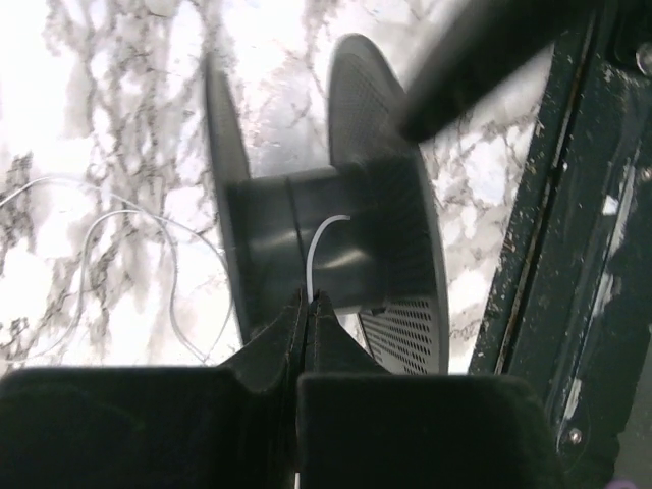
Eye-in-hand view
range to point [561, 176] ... 13.6 inches
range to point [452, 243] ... 13.1 inches
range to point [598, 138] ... 13.6 inches
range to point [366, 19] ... 12.5 inches
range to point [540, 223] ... 13.6 inches
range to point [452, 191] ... 13.0 inches
